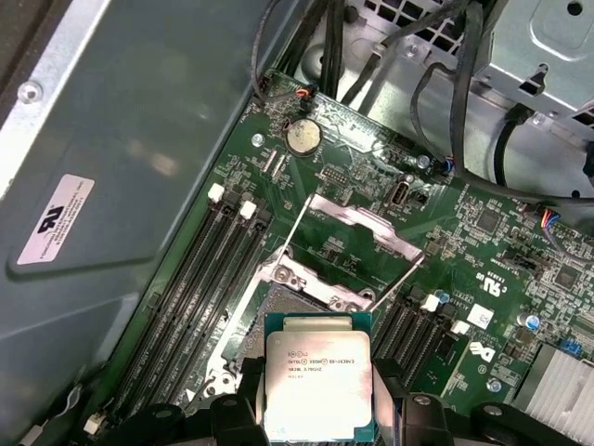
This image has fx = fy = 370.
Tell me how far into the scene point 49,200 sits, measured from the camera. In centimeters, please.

10.4cm

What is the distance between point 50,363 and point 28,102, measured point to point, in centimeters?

13.5cm

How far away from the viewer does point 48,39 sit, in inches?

2.9in

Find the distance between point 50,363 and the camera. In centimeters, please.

16.2cm

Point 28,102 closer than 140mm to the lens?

yes

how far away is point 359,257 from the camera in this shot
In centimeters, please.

22.2cm

